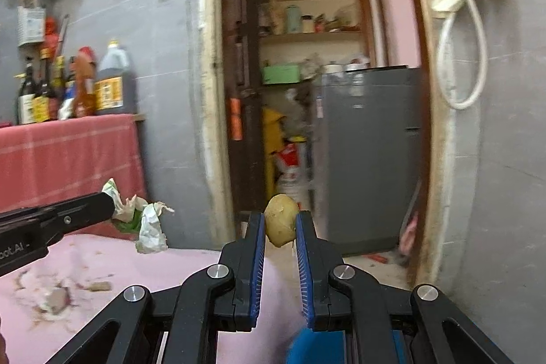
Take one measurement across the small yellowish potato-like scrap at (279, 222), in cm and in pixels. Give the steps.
True size ≈ 2.5 cm
Opposite edges: (276, 247), (284, 193)
Apparent size = √((284 - 276)² + (247 - 193)²) = 55 px
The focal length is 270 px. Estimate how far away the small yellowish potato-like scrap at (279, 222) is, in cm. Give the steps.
Depth = focal length · true size / apparent size = 270 · 2.5 / 55 = 12.3 cm
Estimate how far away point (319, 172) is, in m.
1.40
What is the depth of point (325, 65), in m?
1.93
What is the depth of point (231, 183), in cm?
89.0
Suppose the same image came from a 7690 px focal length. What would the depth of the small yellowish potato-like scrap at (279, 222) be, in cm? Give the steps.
Depth = focal length · true size / apparent size = 7690 · 2.5 / 55 = 349.5 cm
